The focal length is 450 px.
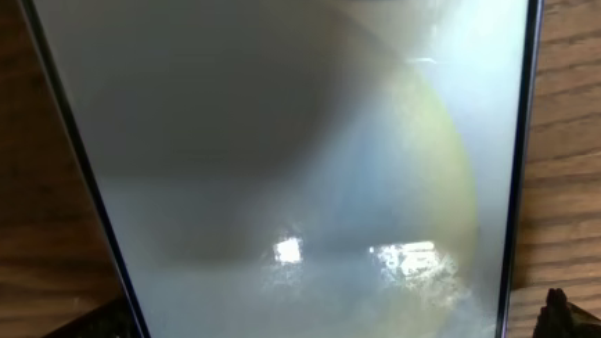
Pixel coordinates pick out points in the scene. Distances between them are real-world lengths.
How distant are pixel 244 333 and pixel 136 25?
6.6cm

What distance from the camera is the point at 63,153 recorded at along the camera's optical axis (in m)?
0.086

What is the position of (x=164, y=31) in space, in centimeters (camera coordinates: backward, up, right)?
(-7.5, 2.2, -2.2)

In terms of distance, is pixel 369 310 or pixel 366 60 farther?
pixel 369 310

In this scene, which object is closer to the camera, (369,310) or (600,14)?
(600,14)

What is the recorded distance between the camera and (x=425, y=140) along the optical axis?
0.266 feet

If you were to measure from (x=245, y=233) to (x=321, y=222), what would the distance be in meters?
0.015

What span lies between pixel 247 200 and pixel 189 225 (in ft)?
0.042

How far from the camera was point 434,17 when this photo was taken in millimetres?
72

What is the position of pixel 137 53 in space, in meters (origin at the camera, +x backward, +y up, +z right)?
(-0.077, 0.019, -0.026)

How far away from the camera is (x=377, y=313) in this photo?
0.098 m

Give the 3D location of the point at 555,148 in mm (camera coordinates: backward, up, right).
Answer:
(-84, 4, 51)

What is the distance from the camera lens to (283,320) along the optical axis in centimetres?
9.9

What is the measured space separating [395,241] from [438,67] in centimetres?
3.6

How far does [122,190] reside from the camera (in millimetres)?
88

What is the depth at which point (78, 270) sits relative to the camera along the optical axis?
98 mm

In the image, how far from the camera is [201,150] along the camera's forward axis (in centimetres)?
8.3

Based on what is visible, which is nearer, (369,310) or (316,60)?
(316,60)

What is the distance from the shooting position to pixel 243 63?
0.076m

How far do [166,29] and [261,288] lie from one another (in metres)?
0.054

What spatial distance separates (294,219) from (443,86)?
38mm
